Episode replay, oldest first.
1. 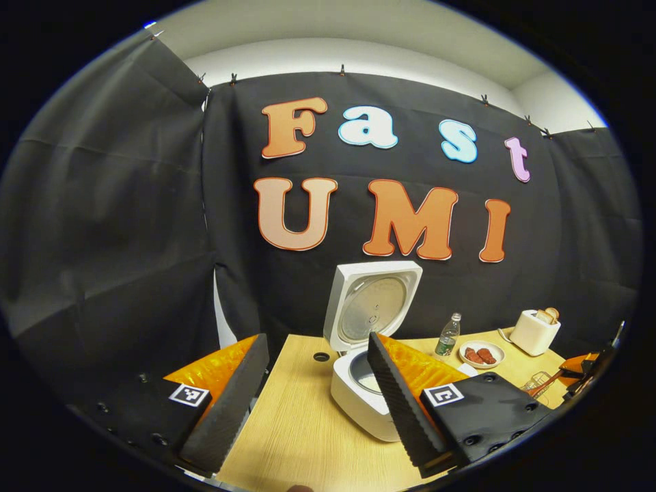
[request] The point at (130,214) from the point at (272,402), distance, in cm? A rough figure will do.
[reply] around 69 centimetres
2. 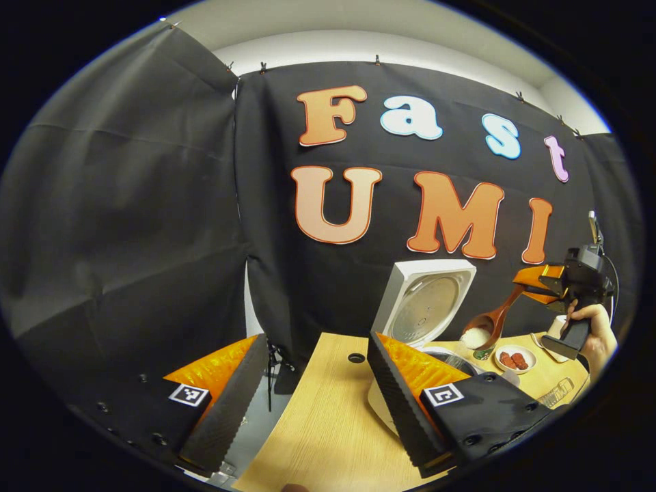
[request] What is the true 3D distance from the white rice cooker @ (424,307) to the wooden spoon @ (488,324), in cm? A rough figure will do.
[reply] around 15 centimetres
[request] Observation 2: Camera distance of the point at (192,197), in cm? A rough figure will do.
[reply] around 56 centimetres
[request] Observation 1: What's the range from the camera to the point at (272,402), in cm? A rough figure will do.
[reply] around 41 centimetres
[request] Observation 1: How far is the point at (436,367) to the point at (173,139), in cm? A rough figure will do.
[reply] around 95 centimetres
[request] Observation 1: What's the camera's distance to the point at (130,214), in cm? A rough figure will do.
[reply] around 42 centimetres
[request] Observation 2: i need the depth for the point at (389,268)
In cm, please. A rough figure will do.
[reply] around 76 centimetres
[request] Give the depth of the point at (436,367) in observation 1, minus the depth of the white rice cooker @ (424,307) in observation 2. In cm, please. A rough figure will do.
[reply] -31 centimetres
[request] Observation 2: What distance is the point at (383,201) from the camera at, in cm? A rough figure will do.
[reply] around 71 centimetres
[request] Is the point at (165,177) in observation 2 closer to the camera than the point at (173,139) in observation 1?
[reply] yes
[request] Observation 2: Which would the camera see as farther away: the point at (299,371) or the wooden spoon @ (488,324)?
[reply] the point at (299,371)
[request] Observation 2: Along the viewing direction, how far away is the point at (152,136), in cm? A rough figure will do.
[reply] around 37 centimetres
